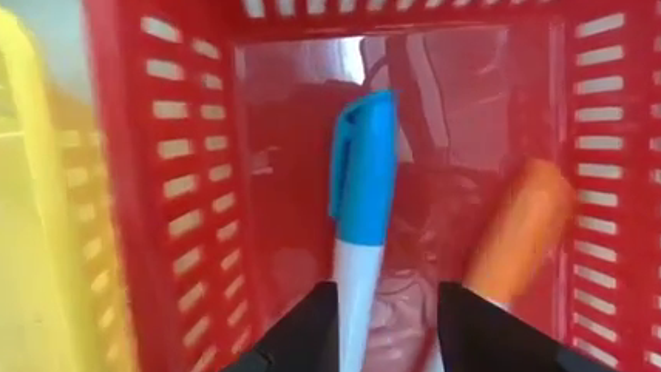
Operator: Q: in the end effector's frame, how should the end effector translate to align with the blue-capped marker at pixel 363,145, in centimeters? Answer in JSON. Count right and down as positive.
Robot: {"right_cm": 0, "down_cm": -3}
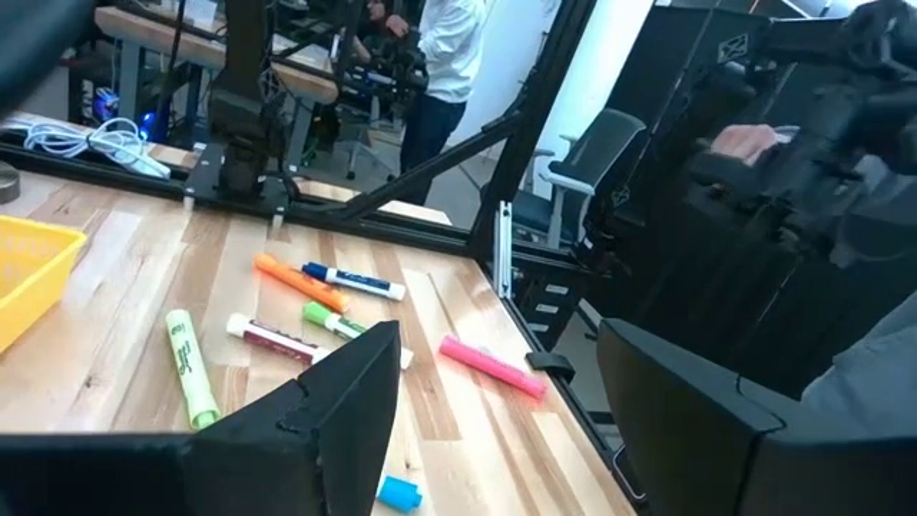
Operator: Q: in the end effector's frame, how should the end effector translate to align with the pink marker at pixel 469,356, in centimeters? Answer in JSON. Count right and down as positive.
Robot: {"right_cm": 0, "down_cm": 21}
